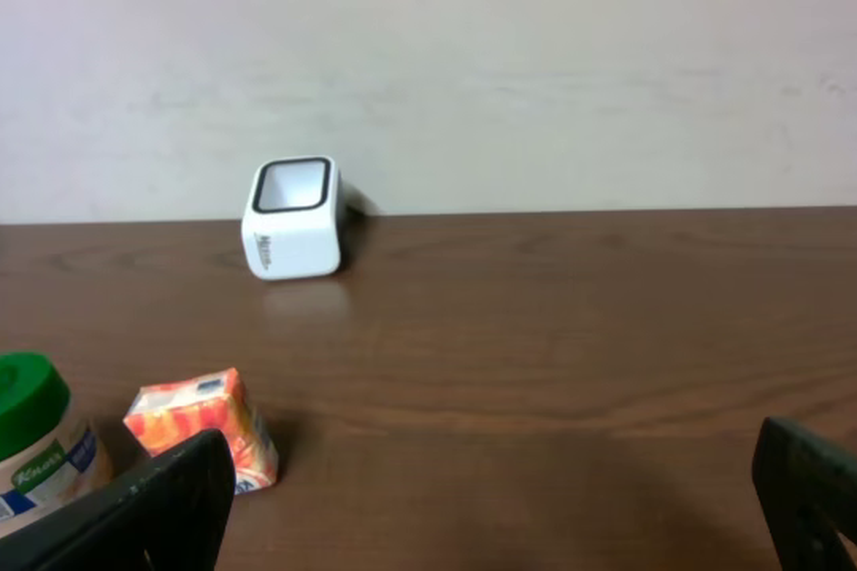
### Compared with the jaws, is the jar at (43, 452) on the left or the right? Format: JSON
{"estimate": "left"}

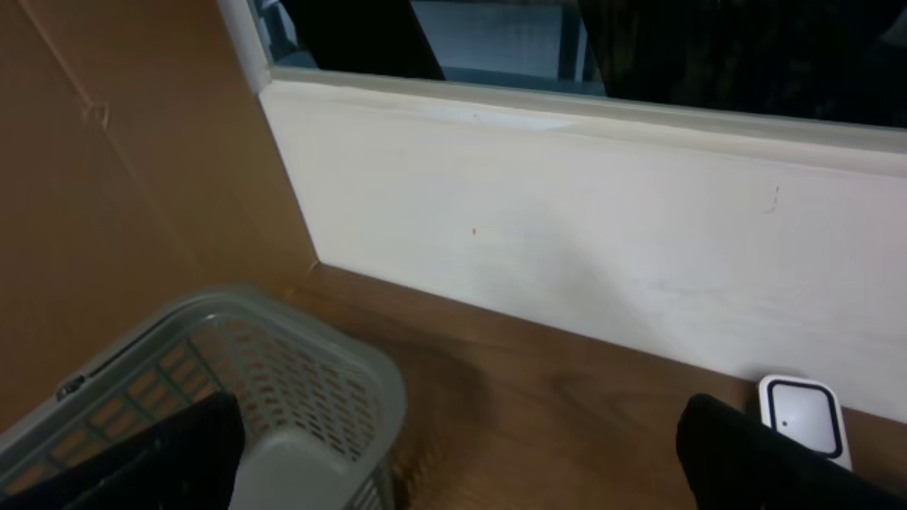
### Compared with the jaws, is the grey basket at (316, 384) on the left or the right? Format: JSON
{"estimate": "left"}

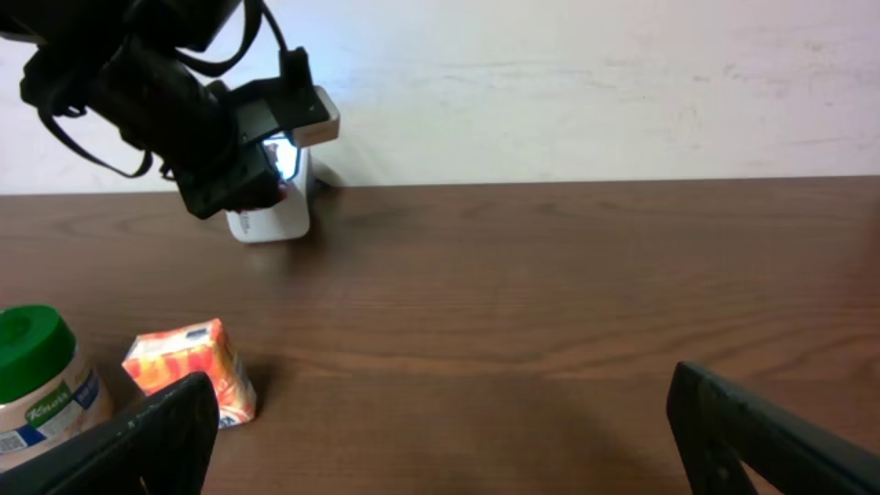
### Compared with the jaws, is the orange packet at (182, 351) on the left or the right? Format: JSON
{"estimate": "left"}

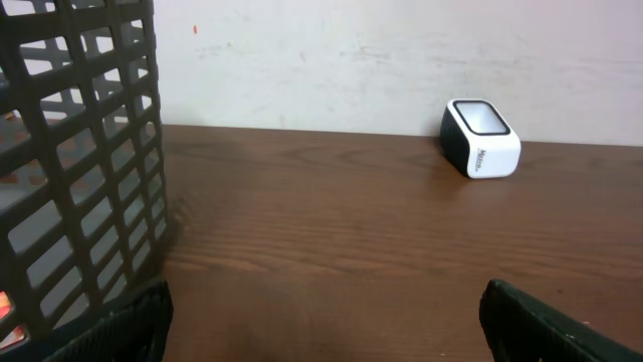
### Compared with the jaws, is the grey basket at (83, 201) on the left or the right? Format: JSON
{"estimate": "left"}

